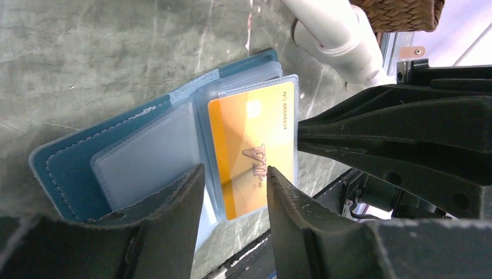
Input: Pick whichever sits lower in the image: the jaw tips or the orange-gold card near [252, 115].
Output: The jaw tips.
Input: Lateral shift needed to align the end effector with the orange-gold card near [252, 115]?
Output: Right: 1.0 centimetres.
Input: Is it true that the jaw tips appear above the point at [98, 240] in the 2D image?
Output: Yes.
